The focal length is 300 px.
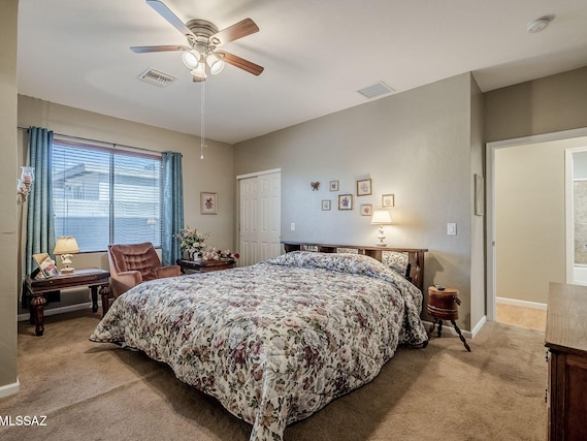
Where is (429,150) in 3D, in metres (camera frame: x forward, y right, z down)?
(3.41, 1.54, -0.79)

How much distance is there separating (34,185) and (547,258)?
6.87 metres

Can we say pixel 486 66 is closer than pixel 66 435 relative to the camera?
No

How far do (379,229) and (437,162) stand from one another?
1014 mm

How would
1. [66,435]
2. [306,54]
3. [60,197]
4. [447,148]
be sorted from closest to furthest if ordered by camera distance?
[66,435] < [306,54] < [447,148] < [60,197]

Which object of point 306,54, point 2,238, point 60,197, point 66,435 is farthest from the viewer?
point 60,197

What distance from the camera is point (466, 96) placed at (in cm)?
314

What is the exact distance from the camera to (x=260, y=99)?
12.3 feet

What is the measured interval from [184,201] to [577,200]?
629 cm

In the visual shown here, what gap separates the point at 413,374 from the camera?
2353mm

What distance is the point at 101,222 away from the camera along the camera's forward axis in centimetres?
428

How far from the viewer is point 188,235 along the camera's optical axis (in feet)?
15.8

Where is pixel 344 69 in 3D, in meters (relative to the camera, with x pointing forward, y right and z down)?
(3.04, 0.51, -1.53)

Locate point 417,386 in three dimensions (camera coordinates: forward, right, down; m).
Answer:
(2.18, 0.90, 1.20)

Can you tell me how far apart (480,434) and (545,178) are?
404cm

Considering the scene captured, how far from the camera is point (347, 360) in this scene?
190 centimetres

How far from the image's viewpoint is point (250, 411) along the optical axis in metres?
1.54

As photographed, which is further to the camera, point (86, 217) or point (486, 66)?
point (86, 217)

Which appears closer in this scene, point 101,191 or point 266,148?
point 101,191

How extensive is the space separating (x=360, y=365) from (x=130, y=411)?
1509mm

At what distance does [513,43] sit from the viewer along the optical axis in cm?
264

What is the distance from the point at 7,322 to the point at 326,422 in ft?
7.24

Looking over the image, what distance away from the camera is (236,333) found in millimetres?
1698
